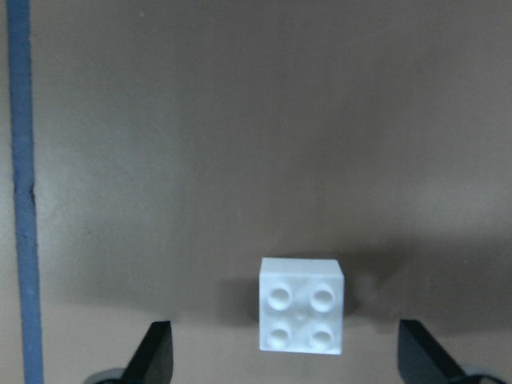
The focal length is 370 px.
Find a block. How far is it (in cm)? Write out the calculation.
Location: (301, 290)
Edges: (299, 352), (302, 259)
Span in pixels = √((302 − 299)² + (352 − 259)²) = 93 px
Real span ≈ 3.6 cm
Distance from the camera = focal length × real span ÷ span in pixels = 370 × 3.6 ÷ 93 = 14.3 cm
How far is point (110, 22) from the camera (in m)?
0.152
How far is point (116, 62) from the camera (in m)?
0.155
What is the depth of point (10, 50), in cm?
15.7
